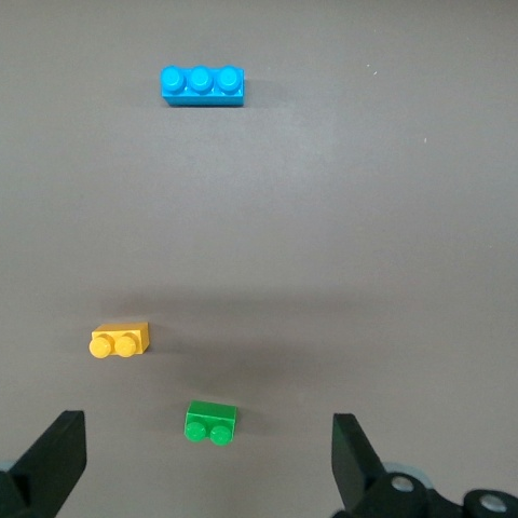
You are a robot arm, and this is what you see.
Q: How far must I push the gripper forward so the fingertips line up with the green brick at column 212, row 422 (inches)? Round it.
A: 14 inches
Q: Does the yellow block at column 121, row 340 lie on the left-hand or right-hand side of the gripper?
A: Left
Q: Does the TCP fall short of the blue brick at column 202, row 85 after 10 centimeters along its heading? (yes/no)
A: Yes
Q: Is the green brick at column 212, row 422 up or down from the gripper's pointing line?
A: Down
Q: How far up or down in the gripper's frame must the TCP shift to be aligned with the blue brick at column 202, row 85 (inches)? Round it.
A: Up: 9 inches
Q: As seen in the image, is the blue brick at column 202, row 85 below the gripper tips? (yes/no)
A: No
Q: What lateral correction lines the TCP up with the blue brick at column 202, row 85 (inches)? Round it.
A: 1 inch left
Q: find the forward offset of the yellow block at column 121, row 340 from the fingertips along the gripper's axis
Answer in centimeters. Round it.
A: 33 centimeters
